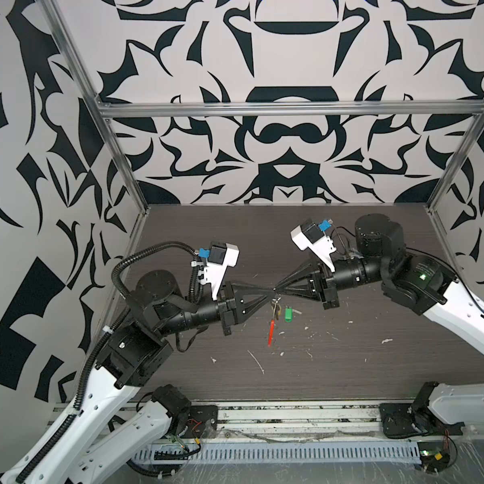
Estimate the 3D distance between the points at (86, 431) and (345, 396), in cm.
59.8
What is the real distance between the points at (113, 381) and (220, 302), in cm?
18.2
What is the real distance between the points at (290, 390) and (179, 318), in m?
0.455
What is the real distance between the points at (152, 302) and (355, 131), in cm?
87.2
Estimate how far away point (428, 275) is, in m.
0.466
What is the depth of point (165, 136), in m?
1.036
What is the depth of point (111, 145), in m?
1.024
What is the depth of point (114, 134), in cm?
102.6
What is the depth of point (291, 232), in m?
0.515
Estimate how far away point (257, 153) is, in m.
1.103
